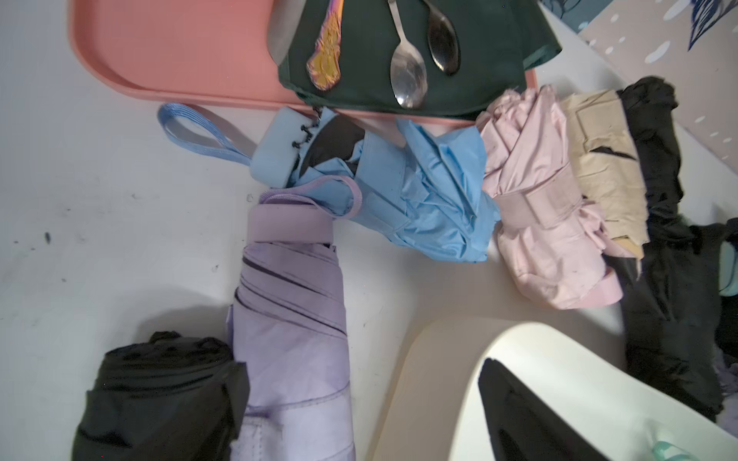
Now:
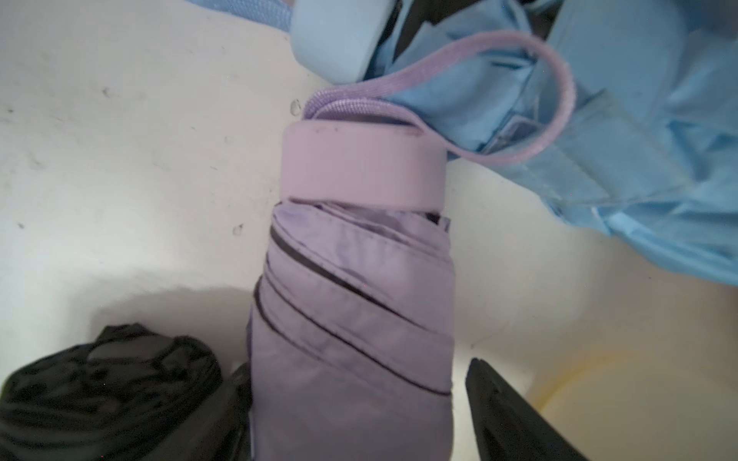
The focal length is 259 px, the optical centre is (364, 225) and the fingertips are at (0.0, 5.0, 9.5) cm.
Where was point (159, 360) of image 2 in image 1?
[200, 344]
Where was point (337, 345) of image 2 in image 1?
[283, 310]
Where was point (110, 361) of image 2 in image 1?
[174, 344]
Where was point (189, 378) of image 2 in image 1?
[221, 352]
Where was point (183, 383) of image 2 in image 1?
[219, 354]
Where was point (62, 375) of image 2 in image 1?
[148, 349]
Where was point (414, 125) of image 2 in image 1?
[313, 204]
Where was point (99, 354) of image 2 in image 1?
[163, 342]
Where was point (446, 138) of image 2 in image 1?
[328, 209]
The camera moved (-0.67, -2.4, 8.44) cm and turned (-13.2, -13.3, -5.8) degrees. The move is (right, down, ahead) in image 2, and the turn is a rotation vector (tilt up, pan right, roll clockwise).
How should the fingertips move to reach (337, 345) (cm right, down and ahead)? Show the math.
Same point in image 1: (283, 310)
Lens distortion: small
Without the rotation = (283, 310) rotated by (13.2, 13.3, 5.8) degrees = (343, 240)
Disparity in y = 240 − 345 = -105 px
Pixels from centre = 240 − 225 = 15 px
Depth = (focal length × move down − pixels from centre × move ahead) ÷ disparity = (259 × (-2.4) − 15 × 8.44) ÷ (-105) = (-621.6 − 126.6) ÷ (-105) = -748.2 ÷ (-105) = 7.1 cm
Right of the camera ≈ -0.7 cm
Down from the camera ≈ 3.1 cm
From the fingertips = (right, down, depth) − fingertips = (-0.7, 3.1, 7.1) − (0.0, 5.0, 9.5) = (-0.7, -1.9, -2.4) cm
Would the fingertips close on that exact spot? no
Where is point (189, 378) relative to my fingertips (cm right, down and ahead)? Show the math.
Same point in image 1: (221, 352)
Lens distortion: small
Without the rotation = (221, 352) rotated by (13.2, 13.3, 5.8) degrees = (291, 267)
Disparity in y = 267 − 378 = -111 px
Pixels from centre = 267 − 225 = 42 px
Depth = (focal length × move down − pixels from centre × move ahead) ÷ disparity = (259 × (-2.4) − 42 × 8.44) ÷ (-111) = (-621.6 − 354.48) ÷ (-111) = -976.08 ÷ (-111) = 8.8 cm
Right of the camera ≈ -6.0 cm
Down from the camera ≈ 4.9 cm
From the fingertips = (right, down, depth) − fingertips = (-6.0, 4.9, 8.8) − (0.0, 5.0, 9.5) = (-6.0, -0.1, -0.7) cm
Would the fingertips close on that exact spot? no
